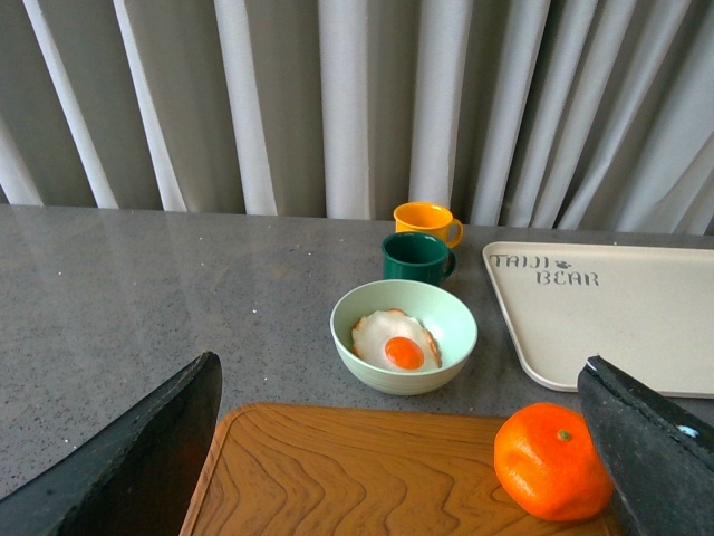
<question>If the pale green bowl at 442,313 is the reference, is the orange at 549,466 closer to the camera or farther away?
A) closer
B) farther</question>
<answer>A</answer>
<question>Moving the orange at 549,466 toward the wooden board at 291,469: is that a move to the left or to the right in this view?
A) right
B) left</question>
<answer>B</answer>
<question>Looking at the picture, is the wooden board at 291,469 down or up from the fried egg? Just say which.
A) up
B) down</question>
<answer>B</answer>
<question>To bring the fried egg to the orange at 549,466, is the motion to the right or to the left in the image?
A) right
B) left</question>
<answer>A</answer>
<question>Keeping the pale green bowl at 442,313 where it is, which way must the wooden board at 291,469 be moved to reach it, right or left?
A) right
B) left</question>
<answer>A</answer>
